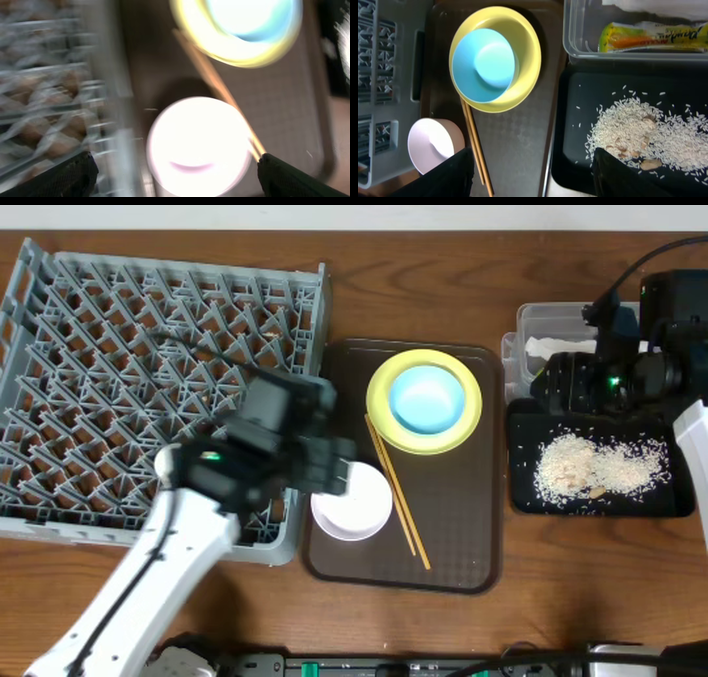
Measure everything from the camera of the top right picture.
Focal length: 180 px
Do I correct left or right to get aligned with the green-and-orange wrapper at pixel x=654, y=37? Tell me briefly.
The lateral correction needed for the green-and-orange wrapper at pixel x=654, y=37 is to the right.
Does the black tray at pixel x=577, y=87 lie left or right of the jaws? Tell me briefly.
Relative to my fingers, the black tray at pixel x=577, y=87 is on my right.
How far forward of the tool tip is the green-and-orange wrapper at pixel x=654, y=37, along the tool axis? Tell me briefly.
The axial distance from the jaws to the green-and-orange wrapper at pixel x=654, y=37 is 168 millimeters.
